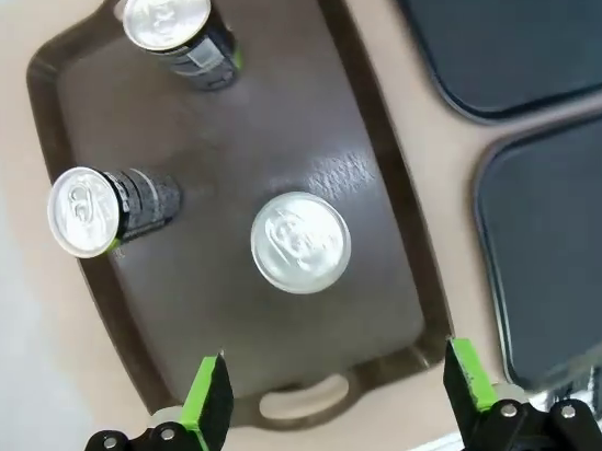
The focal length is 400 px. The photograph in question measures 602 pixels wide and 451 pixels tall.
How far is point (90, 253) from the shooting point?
8.22 inches

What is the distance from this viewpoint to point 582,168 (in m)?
0.316

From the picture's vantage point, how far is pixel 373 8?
303 mm

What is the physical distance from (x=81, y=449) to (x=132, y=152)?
354mm

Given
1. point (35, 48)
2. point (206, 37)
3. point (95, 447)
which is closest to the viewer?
point (95, 447)

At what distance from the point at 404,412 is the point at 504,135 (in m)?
0.278

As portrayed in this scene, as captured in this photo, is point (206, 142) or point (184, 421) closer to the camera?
point (184, 421)

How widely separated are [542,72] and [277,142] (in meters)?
0.257

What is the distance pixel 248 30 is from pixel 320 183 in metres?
0.144

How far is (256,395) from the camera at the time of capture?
348 millimetres

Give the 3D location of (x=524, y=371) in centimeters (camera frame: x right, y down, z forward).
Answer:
(23.1, 14.9, 34.5)

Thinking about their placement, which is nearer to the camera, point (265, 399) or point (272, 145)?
point (272, 145)

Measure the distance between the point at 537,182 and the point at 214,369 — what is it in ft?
1.067

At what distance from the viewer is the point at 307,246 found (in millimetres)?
207

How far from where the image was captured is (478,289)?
33.4 centimetres

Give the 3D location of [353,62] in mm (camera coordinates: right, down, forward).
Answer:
(42, -133, 304)

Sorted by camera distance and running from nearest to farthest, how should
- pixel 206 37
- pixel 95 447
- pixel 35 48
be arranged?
pixel 95 447
pixel 206 37
pixel 35 48

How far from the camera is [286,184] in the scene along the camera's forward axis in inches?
12.66

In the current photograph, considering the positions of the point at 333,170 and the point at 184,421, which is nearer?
the point at 184,421

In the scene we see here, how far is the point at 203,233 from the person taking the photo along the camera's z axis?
327 mm

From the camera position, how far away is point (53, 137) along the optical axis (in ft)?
0.991

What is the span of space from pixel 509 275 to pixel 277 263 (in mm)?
239

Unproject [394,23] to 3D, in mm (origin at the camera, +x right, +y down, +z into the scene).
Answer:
(79, -174, 304)
